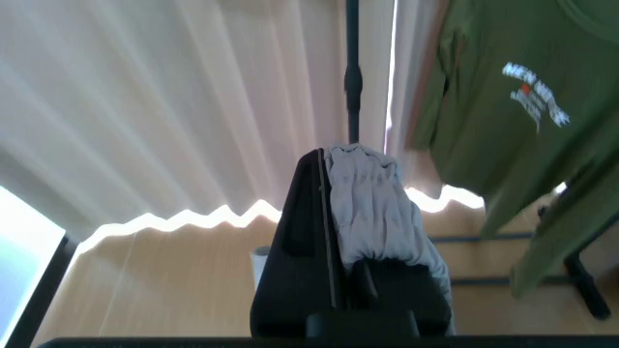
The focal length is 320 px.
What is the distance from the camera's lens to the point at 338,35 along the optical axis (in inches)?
29.50

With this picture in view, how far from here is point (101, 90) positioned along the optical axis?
83.6 cm

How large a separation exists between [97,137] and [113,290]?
0.636 meters

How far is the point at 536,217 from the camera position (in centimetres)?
115.5

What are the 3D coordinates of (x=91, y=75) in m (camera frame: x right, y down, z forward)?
(-0.550, -0.251, 0.799)

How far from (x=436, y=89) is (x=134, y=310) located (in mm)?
1264

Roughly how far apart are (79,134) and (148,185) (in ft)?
0.925

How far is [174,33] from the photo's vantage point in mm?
725

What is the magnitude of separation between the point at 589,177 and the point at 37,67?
47.72 inches

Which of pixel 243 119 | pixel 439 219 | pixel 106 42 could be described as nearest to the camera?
pixel 106 42

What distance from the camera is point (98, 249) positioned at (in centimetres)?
134.9

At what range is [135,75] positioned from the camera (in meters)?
0.804

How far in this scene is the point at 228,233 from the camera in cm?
131.7

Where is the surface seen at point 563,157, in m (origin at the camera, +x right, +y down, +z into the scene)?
(0.449, -0.028, 0.537)

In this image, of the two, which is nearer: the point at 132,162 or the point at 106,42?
the point at 106,42

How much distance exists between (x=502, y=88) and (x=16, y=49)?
42.66 inches

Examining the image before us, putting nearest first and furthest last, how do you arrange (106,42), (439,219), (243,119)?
(106,42), (243,119), (439,219)

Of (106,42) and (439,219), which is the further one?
(439,219)

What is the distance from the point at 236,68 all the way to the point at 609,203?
0.795 metres

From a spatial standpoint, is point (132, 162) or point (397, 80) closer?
point (397, 80)

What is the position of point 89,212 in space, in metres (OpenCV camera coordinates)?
(-0.904, 0.164, 1.301)

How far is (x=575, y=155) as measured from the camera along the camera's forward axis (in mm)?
516

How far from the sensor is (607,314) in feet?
3.021
